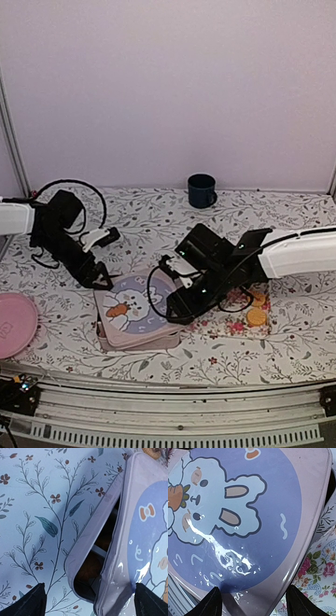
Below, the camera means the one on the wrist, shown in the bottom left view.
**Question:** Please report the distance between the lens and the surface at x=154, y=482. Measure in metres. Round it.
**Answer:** 0.11

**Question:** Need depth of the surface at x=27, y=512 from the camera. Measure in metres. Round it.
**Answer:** 0.14

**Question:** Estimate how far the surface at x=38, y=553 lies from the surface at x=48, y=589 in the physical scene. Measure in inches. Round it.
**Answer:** 2

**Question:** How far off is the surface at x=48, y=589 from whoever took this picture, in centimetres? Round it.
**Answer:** 14

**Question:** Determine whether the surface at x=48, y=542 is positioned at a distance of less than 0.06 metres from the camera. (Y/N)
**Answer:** N

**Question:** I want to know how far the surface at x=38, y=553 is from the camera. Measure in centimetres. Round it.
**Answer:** 14

